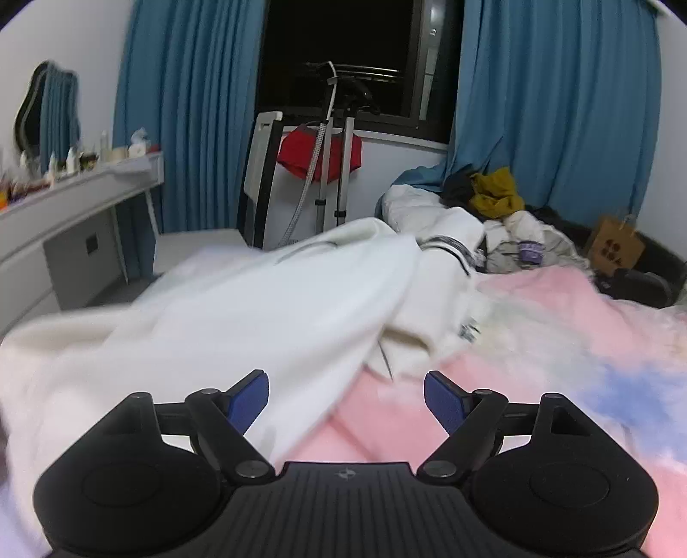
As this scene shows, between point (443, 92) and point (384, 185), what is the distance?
2.106ft

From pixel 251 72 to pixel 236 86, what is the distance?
113 mm

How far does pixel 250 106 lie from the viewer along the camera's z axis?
1420 mm

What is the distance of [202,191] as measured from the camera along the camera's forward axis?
162.1 centimetres

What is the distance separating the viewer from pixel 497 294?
64.1 centimetres

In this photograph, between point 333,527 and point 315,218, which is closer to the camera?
point 333,527

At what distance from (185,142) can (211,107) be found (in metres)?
0.259

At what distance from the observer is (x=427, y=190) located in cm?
141.9

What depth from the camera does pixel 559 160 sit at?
4.350ft

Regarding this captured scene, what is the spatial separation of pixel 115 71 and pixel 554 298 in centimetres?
248.3

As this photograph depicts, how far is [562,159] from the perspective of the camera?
1.302m

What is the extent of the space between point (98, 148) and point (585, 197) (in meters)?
2.921

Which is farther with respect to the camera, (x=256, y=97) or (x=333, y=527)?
(x=256, y=97)

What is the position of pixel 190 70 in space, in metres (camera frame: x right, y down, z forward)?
(-0.861, -1.285, 1.295)

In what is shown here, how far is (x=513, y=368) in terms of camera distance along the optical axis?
45.8cm

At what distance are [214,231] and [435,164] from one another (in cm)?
121.6

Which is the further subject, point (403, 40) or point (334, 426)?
point (403, 40)

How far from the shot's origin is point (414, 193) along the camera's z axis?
139.8 cm

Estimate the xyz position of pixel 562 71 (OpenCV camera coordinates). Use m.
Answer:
(1.154, -1.210, 1.064)

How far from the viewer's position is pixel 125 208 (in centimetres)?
161.4

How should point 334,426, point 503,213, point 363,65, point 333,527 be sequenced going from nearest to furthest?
point 333,527, point 334,426, point 503,213, point 363,65

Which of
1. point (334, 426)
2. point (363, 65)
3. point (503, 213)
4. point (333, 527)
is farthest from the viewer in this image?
point (363, 65)

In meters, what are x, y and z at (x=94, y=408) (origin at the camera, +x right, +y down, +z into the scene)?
(-0.284, 0.123, 0.266)
